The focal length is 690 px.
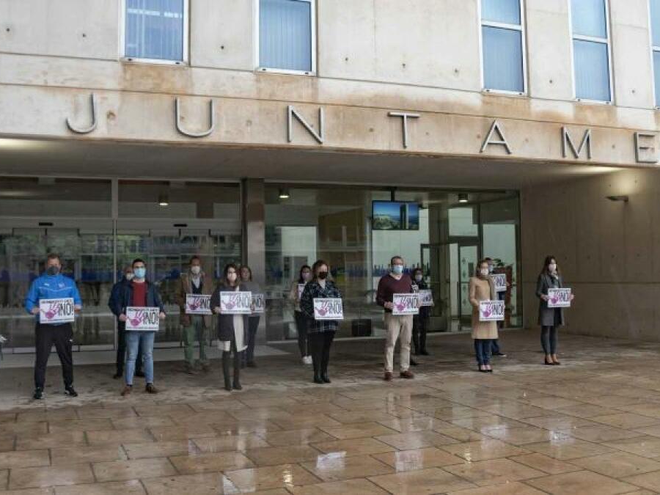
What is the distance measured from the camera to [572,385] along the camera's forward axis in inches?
373

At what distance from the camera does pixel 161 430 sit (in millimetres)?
7166

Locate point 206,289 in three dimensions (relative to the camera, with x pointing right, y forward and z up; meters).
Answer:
(-1.95, 10.96, -0.66)

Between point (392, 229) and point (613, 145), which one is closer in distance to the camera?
point (613, 145)

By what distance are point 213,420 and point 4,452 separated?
209cm

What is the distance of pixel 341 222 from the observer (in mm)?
15506

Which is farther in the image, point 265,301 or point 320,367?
point 265,301

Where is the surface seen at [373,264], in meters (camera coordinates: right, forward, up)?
(1.00, 15.80, -0.39)

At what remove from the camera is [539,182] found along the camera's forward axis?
1599 cm

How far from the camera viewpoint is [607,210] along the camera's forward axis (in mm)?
15313

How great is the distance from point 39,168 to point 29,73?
451 cm

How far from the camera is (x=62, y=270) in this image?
1332 cm

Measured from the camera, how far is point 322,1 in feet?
31.7

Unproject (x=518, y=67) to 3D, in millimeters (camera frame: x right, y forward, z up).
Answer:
(3007, 10930, 2860)

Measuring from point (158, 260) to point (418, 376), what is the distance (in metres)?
6.21

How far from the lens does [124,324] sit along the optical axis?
10.1m

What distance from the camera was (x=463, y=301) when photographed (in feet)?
55.9

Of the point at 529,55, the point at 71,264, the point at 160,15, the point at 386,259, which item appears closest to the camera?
the point at 160,15

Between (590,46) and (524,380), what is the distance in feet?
19.0

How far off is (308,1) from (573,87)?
455cm

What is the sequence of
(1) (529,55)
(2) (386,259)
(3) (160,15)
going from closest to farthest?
1. (3) (160,15)
2. (1) (529,55)
3. (2) (386,259)

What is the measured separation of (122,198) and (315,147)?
5810 mm

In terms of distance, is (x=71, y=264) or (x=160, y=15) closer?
(x=160, y=15)
